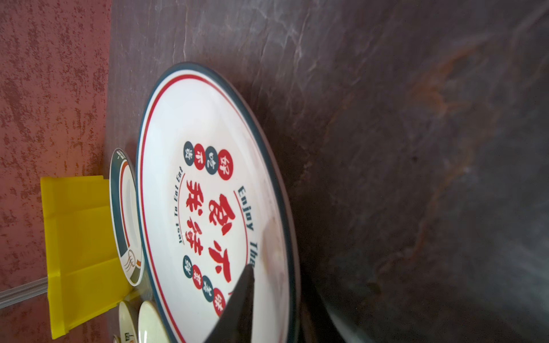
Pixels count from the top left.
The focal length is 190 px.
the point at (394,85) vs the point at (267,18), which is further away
It's the point at (267,18).
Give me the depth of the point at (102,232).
35.5 cm from the camera.
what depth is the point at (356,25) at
Close to 7.2 cm.
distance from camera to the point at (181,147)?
It's roughly 14.7 cm from the lens.
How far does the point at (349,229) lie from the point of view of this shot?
Depth: 7.8 cm.
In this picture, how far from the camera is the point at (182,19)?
It's about 16.0 cm away.
